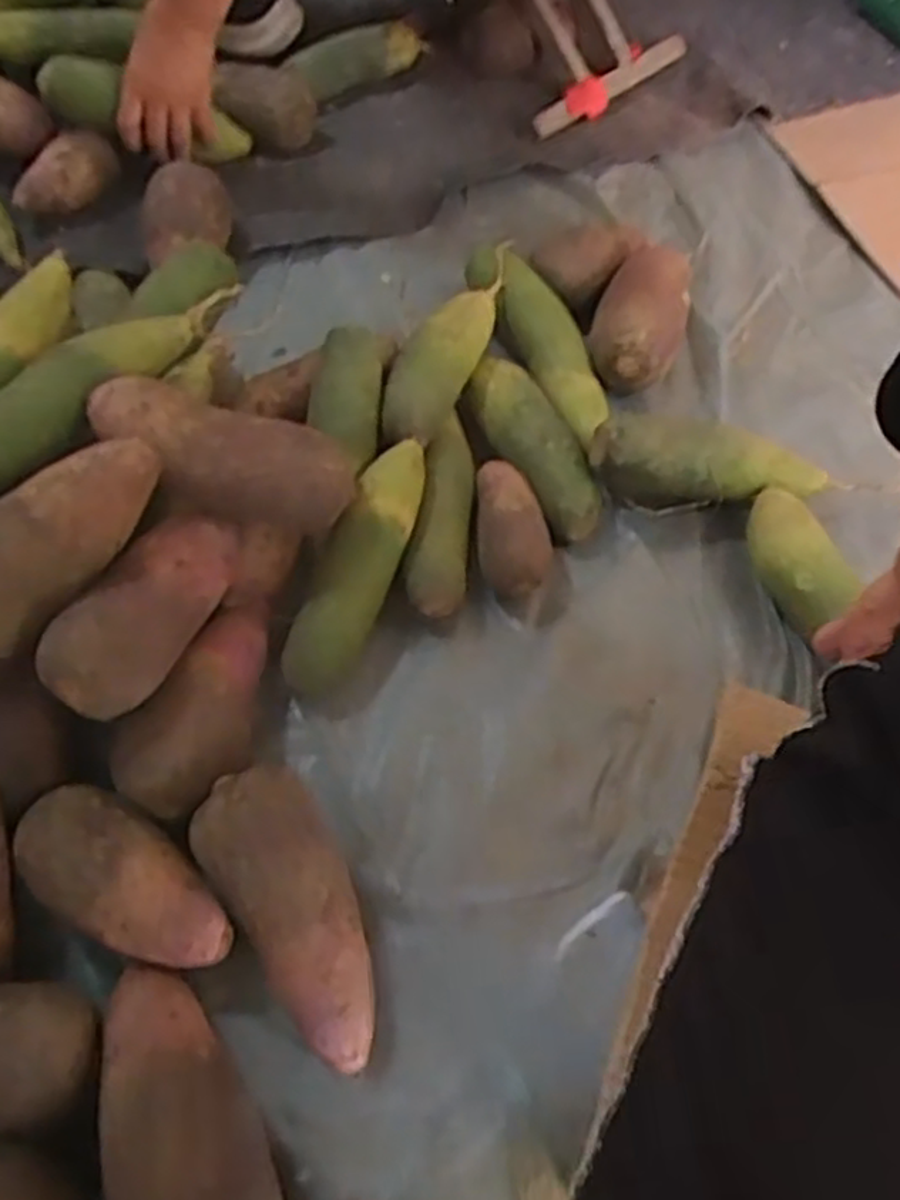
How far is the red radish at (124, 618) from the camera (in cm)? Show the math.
Opposite edges: (57, 698), (233, 528)
Real size ≈ 15.2 cm
Apparent size = √((233 - 57)² + (698 - 528)²) = 245 px
Focal length ≈ 920 px
Depth = focal length × real size / apparent size = 920 × 15.2 / 245 = 57.1 cm
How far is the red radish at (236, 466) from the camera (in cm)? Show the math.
Opposite edges: (86, 410), (354, 496)
Real size ≈ 18.5 cm
Apparent size = √((354 - 86)² + (496 - 410)²) = 281 px
Depth = focal length × real size / apparent size = 920 × 18.5 / 281 = 60.6 cm
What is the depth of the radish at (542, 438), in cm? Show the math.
Opposite edges: (478, 368), (596, 528)
Real size ≈ 16.0 cm
Apparent size = √((596 - 478)² + (528 - 368)²) = 199 px
Depth = focal length × real size / apparent size = 920 × 16.0 / 199 = 74.0 cm
